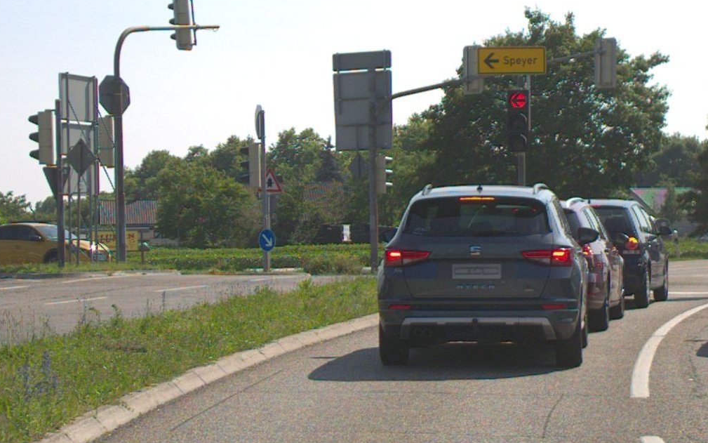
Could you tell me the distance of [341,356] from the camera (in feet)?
72.4

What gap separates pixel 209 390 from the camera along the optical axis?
18.3 metres

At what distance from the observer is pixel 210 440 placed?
47.7 feet

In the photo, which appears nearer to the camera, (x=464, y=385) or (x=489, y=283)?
(x=464, y=385)

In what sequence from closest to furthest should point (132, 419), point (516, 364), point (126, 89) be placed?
point (132, 419) < point (516, 364) < point (126, 89)

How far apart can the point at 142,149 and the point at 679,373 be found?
3529 cm

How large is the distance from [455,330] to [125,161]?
3440cm

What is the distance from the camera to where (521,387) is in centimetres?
1873

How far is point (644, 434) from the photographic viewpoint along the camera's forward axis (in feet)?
49.6

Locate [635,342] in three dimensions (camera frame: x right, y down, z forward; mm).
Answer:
(2812, 1205, 24103)

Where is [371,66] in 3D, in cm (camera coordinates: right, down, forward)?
(50, -447, 6987)

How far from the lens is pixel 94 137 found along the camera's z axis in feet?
172

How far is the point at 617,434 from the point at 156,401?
3.36 metres

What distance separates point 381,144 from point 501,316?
49429mm

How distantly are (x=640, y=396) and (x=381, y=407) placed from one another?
2162 millimetres

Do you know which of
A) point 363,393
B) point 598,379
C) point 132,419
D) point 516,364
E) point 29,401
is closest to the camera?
point 29,401

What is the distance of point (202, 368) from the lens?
18.8m

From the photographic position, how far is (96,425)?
14.5 m

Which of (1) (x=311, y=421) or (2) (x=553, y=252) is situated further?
(2) (x=553, y=252)

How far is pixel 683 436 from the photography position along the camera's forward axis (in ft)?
49.3

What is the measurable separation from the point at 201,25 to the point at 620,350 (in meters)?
36.0

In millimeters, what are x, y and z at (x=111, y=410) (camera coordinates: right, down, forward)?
(-1560, 1203, 15401)

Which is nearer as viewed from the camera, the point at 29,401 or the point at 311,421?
the point at 29,401
